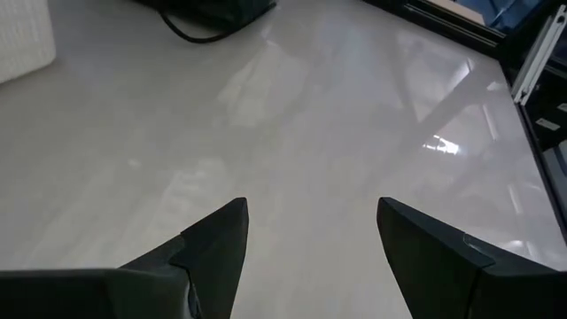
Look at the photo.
**Question:** what is distance of the surface at [122, 174] to the camera
I need it in millimeters. Just the number.
**Answer:** 209

**Question:** How much larger is the depth of the surface at [524, 13] than that of the surface at [384, 175] in millimeters? Just the number.
**Answer:** 197

**Question:** Now find how far the surface at [475, 112] is from the surface at [384, 175]. I need it in millimeters. Just the number.
**Answer:** 226

**Question:** Tell me the distance from the viewpoint to the surface at [207, 249]. I need it in millimeters. Just the number.
**Answer:** 67

**Question:** Camera distance of the surface at [491, 81] in millimeters? Just the number.
**Answer:** 477

**Question:** What is the depth value of the surface at [390, 98] in millimeters? Just the number.
**Answer:** 368

**Question:** What's the distance to the surface at [475, 112] from the camera position in millimeters? Just the number.
**Answer:** 409

